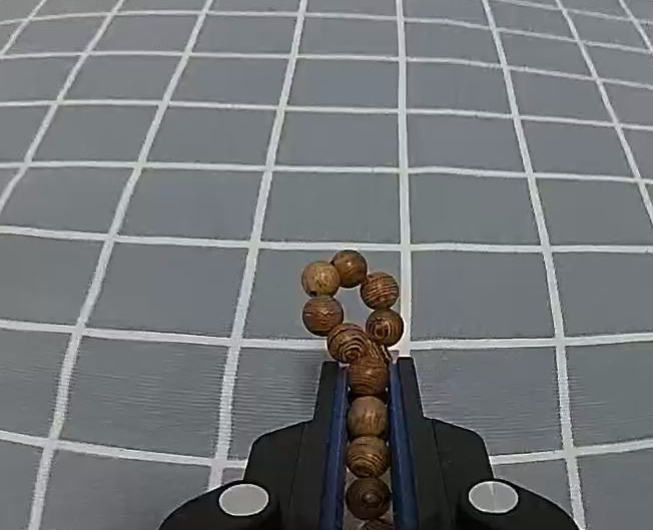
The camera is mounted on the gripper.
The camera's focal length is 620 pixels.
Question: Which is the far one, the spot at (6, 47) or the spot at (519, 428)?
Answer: spot at (6, 47)

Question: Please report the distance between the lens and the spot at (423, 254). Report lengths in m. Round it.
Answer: 0.20

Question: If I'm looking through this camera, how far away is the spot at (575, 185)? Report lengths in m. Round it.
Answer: 0.23

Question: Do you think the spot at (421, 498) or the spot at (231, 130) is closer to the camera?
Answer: spot at (421, 498)

